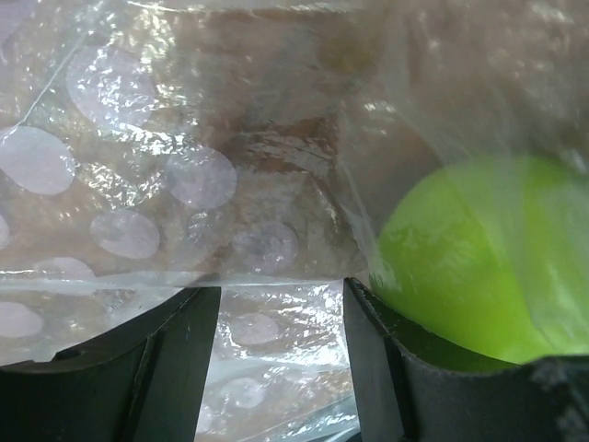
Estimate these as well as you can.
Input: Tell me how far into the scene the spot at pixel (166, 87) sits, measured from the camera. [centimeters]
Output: 11.0cm
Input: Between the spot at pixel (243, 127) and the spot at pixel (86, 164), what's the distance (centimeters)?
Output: 5.5cm
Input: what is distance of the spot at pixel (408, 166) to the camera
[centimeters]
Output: 12.2cm
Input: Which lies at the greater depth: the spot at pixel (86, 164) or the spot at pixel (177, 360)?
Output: the spot at pixel (86, 164)
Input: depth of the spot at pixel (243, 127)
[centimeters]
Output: 12.0cm
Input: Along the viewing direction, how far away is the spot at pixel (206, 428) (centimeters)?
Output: 20.3cm
